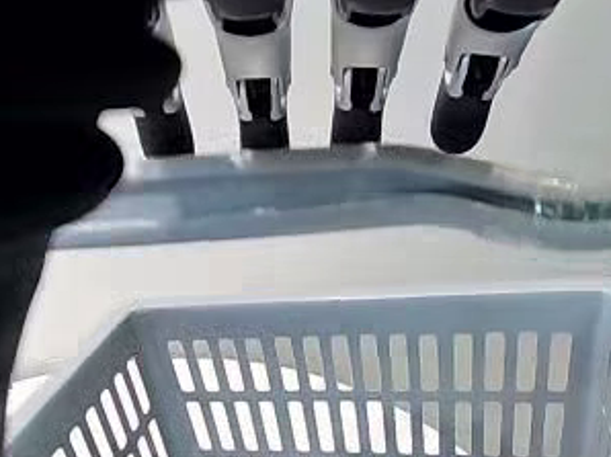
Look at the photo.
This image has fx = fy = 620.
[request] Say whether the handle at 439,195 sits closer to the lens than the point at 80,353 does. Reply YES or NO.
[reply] YES.
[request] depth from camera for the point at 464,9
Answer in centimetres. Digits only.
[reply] 12.3
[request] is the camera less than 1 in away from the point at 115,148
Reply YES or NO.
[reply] NO.
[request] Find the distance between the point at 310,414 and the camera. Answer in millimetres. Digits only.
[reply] 343
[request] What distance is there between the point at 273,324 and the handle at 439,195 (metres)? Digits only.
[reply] 0.228
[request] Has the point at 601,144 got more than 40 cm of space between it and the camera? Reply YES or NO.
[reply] YES.
